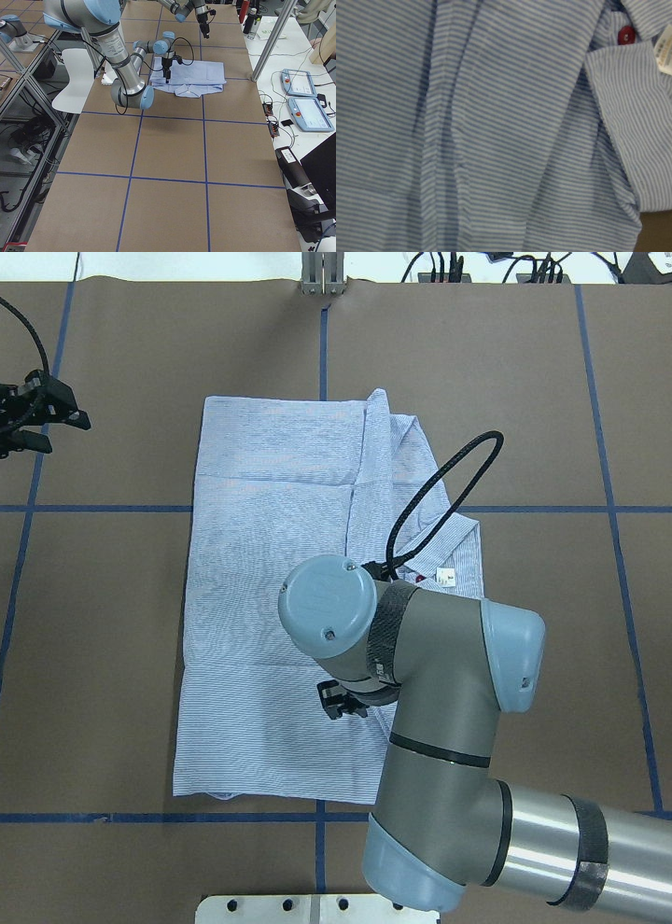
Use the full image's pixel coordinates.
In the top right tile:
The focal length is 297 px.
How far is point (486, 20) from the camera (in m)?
0.142
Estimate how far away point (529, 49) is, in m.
0.149
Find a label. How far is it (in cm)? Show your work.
Location: (671, 51)
Endpoints: (668, 24), (668, 74)
Size in pixels = 74 − 24 = 50 px
Real size ≈ 2.9 cm
Distance = focal length × real size ÷ size in pixels = 297 × 2.9 ÷ 50 = 17.2 cm
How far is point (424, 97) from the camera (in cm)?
14.5
